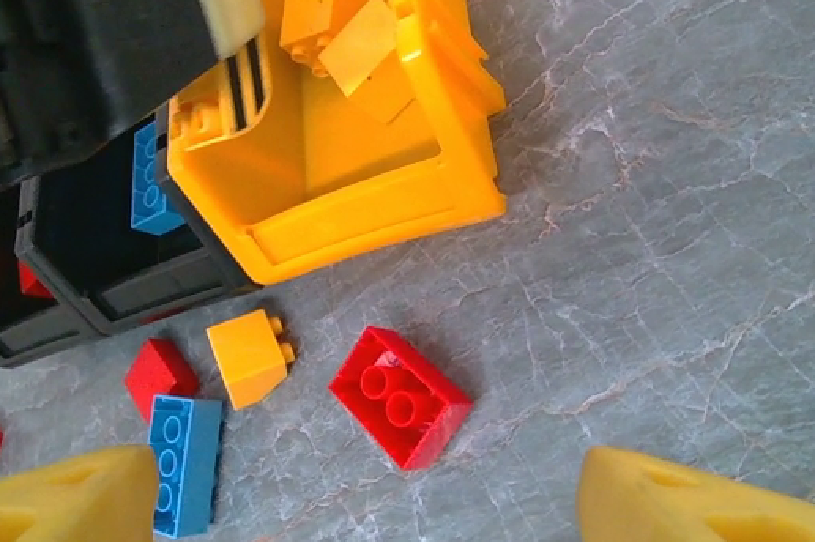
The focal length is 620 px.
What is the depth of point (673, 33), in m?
0.223
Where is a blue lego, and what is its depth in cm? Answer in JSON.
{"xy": [152, 215], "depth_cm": 35.9}
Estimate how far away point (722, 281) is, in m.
0.196
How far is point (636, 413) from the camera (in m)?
0.203
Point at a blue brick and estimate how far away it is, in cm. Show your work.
Pixel: (183, 435)
Endpoints: (174, 538), (188, 398)
Apparent size = sqrt((188 - 174)^2 + (538 - 398)^2) = 141 px
True size ≈ 6.5 cm
Depth = focal length * true size / apparent size = 620 * 6.5 / 141 = 28.6 cm
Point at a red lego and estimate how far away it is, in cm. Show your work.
Pixel: (390, 388)
Endpoints: (350, 356), (446, 443)
Apparent size = sqrt((446 - 350)^2 + (443 - 356)^2) = 130 px
True size ≈ 5.0 cm
Depth = focal length * true size / apparent size = 620 * 5.0 / 130 = 23.8 cm
